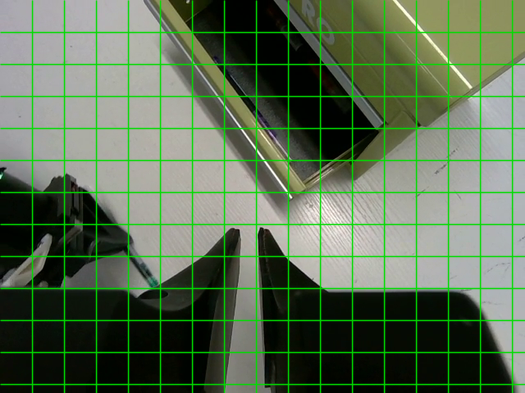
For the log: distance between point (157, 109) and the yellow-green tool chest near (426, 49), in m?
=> Roughly 0.303 m.
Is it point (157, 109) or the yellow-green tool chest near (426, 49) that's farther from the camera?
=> Point (157, 109).
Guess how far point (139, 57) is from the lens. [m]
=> Roughly 0.380 m.
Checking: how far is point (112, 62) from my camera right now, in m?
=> Roughly 0.383 m.
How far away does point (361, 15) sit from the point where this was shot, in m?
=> Roughly 0.156 m.
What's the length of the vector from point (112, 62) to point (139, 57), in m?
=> Roughly 0.035 m.
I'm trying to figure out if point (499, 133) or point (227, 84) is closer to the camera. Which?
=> Point (227, 84).
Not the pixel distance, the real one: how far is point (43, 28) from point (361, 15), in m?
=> Roughly 0.420 m.
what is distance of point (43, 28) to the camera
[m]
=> Roughly 0.396 m.
